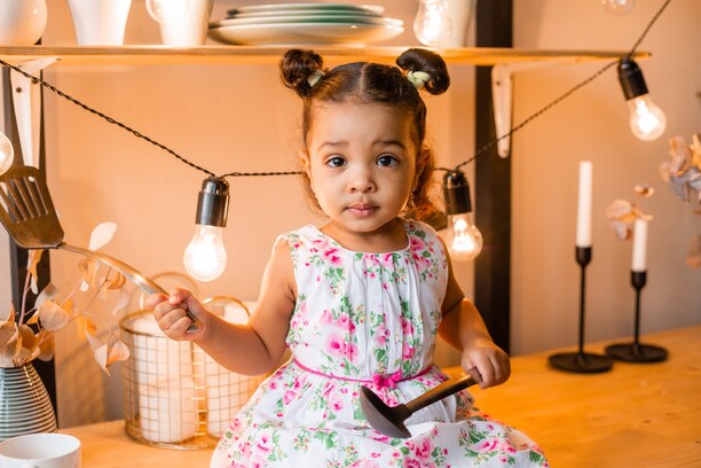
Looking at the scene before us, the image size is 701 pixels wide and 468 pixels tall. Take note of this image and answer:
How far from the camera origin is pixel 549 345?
1.92m

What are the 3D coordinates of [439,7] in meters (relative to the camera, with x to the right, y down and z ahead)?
(0.13, -0.32, 1.42)

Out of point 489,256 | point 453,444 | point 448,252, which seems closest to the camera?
point 453,444

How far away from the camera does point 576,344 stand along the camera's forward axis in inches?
76.4

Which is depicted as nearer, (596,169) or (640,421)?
(640,421)

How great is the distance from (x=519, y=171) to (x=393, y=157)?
26.9 inches

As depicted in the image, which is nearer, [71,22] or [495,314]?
[71,22]

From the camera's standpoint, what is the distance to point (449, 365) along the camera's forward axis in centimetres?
179

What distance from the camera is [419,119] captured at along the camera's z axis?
4.02 ft

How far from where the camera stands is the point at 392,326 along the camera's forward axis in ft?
3.96

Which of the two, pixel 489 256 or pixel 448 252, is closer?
pixel 448 252

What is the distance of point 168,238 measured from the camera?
4.97 feet

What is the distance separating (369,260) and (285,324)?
134 millimetres

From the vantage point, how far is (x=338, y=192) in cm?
117

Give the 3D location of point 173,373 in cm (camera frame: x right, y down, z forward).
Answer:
(-24, 19, 138)

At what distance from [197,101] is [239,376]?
42 cm

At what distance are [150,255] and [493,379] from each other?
58cm

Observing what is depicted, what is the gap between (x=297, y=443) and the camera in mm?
1122

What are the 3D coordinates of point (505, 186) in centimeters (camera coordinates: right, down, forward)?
(27, -8, 176)

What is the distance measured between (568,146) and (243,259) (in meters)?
0.68

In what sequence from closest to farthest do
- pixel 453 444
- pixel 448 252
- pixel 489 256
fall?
pixel 453 444, pixel 448 252, pixel 489 256

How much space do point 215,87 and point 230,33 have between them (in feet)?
0.76

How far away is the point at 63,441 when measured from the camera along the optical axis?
3.88 ft
